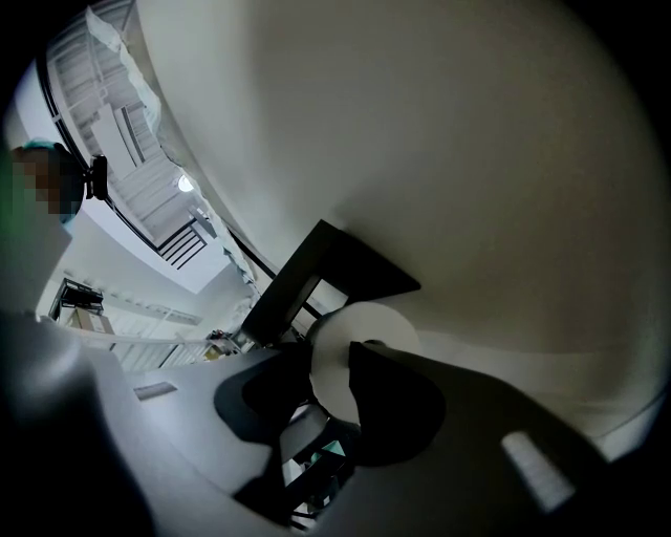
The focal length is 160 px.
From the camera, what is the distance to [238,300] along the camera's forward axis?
3.079m

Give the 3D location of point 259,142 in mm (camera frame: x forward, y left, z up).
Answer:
(94, 55, 92)

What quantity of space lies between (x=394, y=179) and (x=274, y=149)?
8.6cm

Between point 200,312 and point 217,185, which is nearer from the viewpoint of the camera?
point 217,185

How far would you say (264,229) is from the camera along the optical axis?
0.290 metres

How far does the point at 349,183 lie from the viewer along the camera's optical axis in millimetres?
81

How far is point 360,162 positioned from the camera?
6.6 cm

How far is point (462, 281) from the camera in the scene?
3.12 inches

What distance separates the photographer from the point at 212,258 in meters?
2.281

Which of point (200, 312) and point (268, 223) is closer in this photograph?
point (268, 223)

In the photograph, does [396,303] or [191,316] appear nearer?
[396,303]

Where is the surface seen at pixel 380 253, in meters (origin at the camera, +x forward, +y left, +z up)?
(0.116, -0.035, 0.009)

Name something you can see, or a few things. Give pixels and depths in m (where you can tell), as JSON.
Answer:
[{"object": "white roll", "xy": [333, 369]}, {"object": "holder", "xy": [324, 262], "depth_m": 0.122}]

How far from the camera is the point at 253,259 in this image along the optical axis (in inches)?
30.44

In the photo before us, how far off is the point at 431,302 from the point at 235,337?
12.127ft

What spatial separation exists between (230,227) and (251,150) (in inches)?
29.81

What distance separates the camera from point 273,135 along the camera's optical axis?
0.082 metres

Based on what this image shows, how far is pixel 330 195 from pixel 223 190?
0.307 meters
